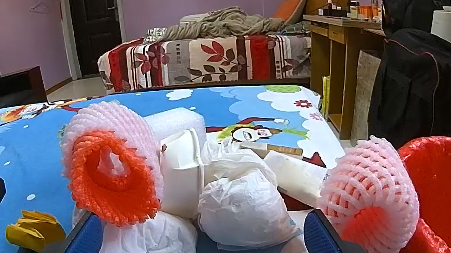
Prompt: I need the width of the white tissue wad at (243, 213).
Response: 6 cm

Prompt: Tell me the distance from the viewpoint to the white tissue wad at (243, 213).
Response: 18 cm

